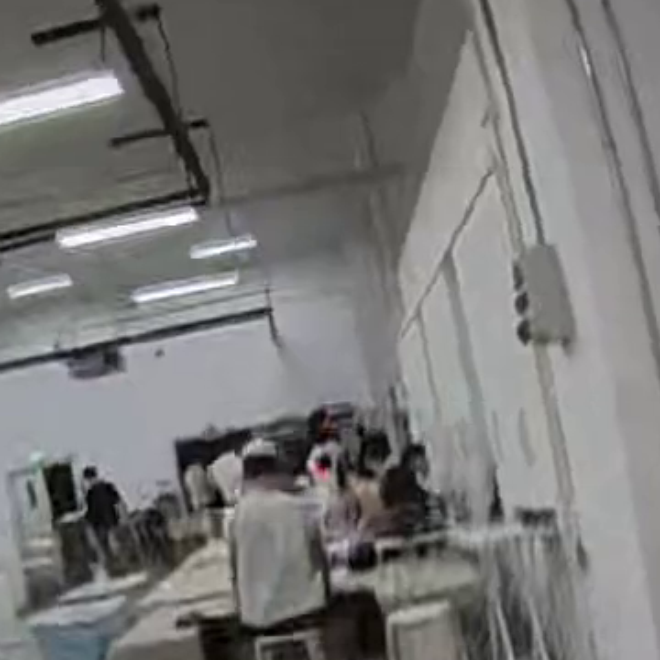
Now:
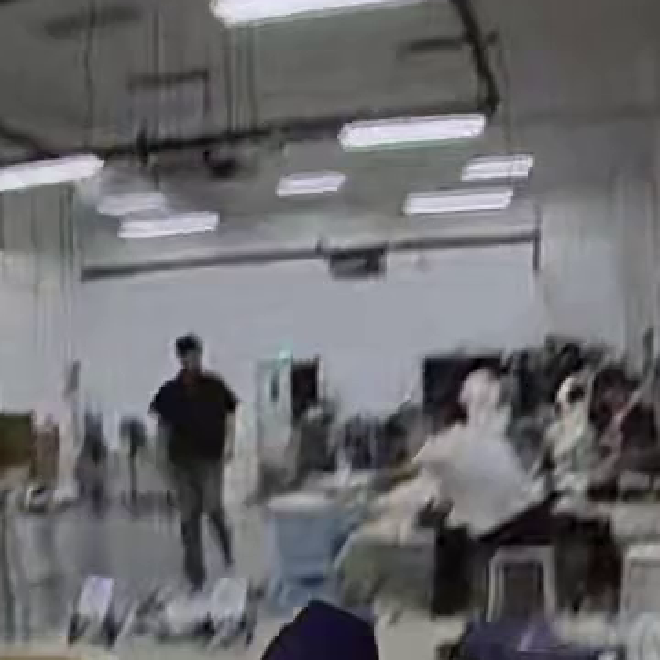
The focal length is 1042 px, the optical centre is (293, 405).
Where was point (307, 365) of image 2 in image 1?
[60, 467]
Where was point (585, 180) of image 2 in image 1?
[310, 250]
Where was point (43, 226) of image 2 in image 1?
out of view
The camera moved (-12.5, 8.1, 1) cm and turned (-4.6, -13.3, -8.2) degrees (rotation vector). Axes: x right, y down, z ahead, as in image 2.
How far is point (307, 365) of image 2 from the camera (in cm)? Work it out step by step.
In image 1: (60, 467)
Lens distortion: small
Without the rotation = (60, 467) rotated by (4.6, 13.3, 8.2) degrees = (305, 367)
Shift in x = 305 − 307 = -2 px, too small to triangulate
Depth by eye ≈ 802.2 cm
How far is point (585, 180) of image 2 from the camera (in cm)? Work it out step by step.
In image 1: (310, 250)
Lens distortion: too large to triangulate
Depth by eye ≈ 777.9 cm
